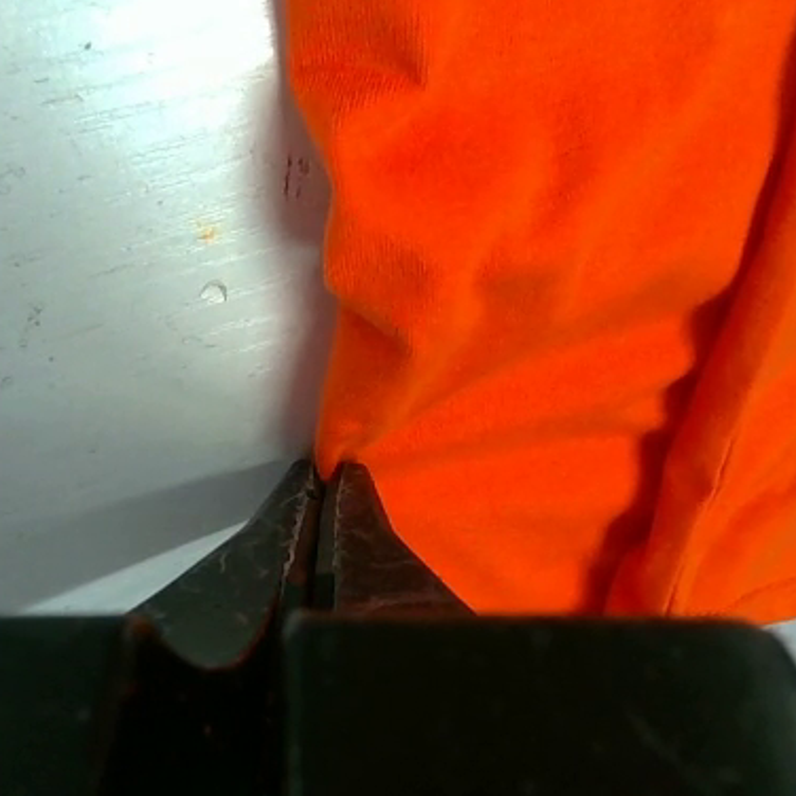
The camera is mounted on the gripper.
Question: I want to know the distance between the gripper fingertips and the orange cloth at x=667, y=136. [centimeters] Reply in plain English.
Answer: Close to 8.2 centimetres.

